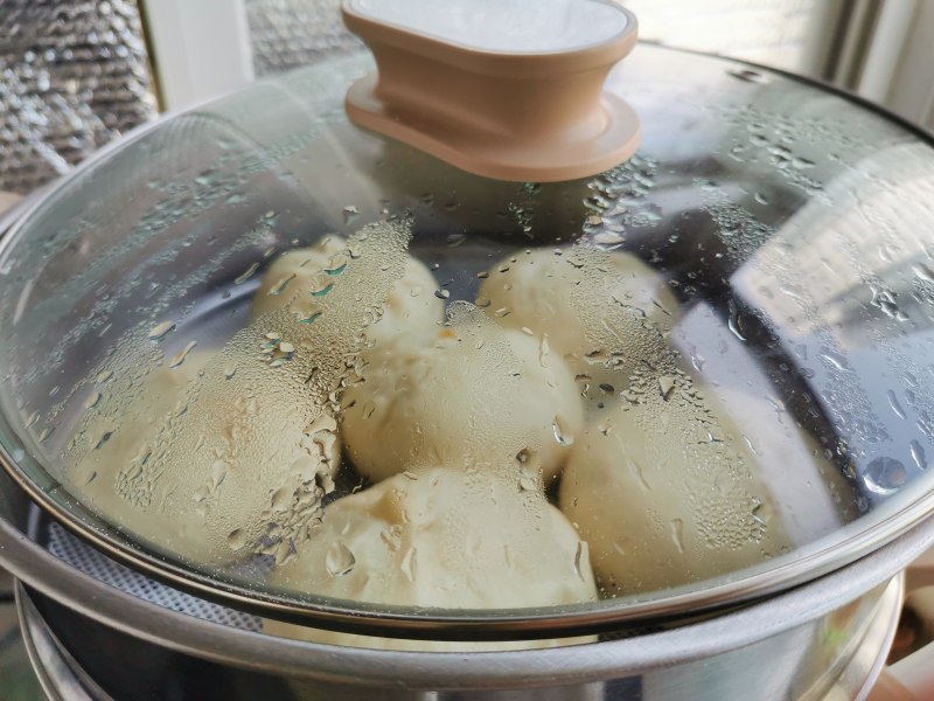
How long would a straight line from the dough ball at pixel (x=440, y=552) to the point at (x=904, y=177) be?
0.219 metres
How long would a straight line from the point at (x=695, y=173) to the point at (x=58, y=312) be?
0.216 metres
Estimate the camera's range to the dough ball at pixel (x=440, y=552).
0.337 metres
